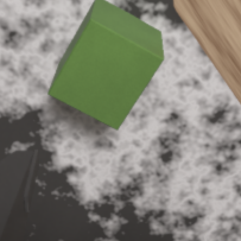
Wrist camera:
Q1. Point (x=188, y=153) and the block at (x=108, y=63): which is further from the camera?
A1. Point (x=188, y=153).

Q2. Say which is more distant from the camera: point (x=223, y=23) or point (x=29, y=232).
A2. Point (x=29, y=232).

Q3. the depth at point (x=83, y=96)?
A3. 27.5 cm.

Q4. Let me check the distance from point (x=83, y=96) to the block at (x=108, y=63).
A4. 2.3 cm.

